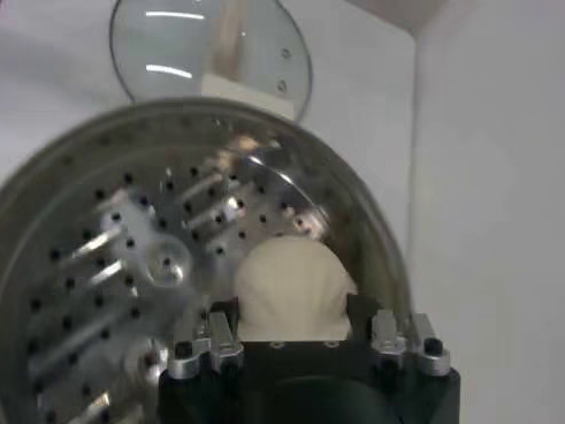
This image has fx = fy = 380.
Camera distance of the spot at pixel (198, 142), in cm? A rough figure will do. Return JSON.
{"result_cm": 32}

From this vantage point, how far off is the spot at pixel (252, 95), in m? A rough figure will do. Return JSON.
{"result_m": 0.31}

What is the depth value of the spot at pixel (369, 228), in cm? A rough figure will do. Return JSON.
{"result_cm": 31}

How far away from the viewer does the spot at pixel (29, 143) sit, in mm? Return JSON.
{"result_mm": 423}

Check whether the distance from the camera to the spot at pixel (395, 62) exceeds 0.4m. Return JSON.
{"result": true}

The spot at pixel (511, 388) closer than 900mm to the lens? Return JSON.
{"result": true}

